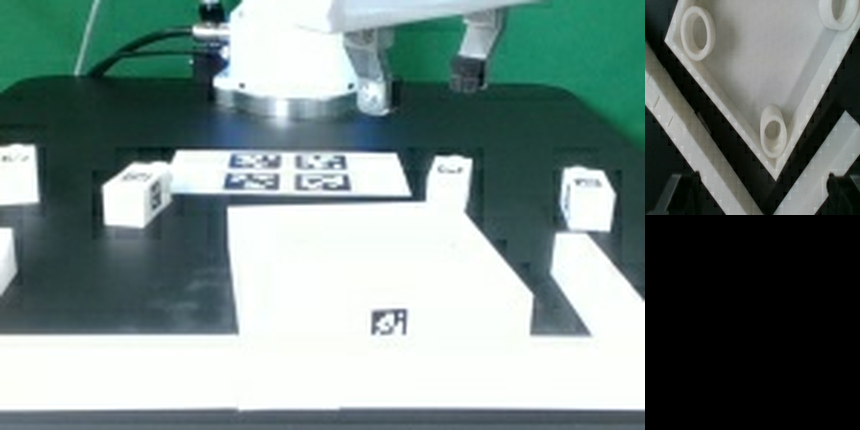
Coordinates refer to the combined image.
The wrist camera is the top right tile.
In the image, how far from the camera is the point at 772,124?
214 mm

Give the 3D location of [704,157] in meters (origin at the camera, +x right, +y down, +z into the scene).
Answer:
(-0.063, 0.038, 0.194)

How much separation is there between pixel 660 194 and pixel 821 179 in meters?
0.237

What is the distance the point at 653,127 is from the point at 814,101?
218 millimetres

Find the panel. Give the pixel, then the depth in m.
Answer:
[755,67], 0.199 m

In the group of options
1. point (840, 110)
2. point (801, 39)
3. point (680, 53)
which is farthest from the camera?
point (840, 110)

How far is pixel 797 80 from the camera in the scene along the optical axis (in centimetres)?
20.3

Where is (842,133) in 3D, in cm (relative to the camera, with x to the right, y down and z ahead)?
(11.8, 2.1, 20.3)

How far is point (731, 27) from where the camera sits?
0.190 meters

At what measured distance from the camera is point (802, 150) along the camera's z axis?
22.3 cm

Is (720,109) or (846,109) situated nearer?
(720,109)

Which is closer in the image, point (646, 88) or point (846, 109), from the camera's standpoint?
point (646, 88)

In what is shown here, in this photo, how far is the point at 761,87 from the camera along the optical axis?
8.05 inches

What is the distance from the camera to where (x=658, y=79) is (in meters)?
0.186

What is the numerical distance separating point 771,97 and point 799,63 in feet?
0.144

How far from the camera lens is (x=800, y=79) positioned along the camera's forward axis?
0.203m

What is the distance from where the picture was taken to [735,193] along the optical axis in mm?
204

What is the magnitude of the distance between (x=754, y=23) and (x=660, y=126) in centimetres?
15.3
